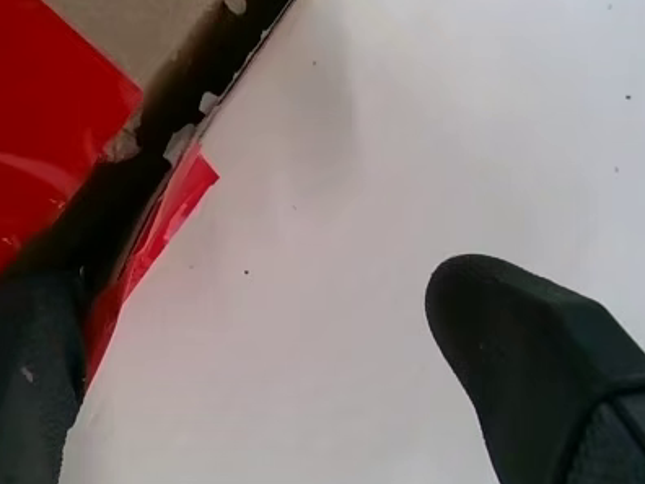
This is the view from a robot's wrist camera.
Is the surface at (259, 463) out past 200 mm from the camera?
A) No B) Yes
A)
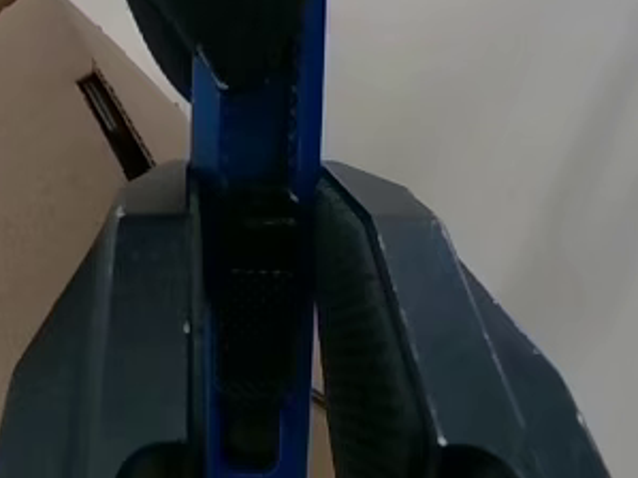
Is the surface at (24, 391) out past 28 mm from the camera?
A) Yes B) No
A)
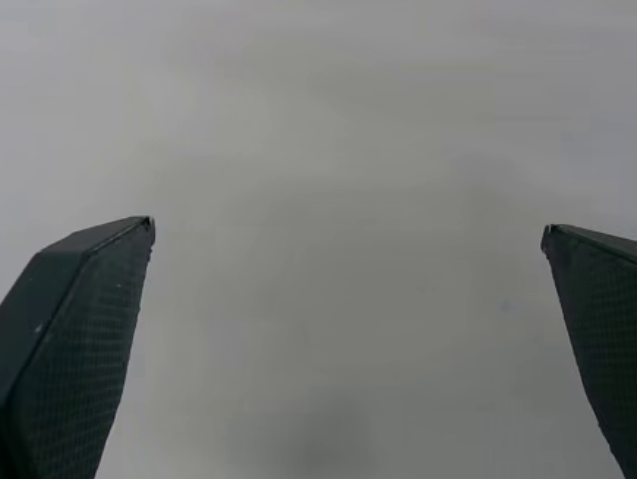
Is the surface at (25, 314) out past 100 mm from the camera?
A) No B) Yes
A)
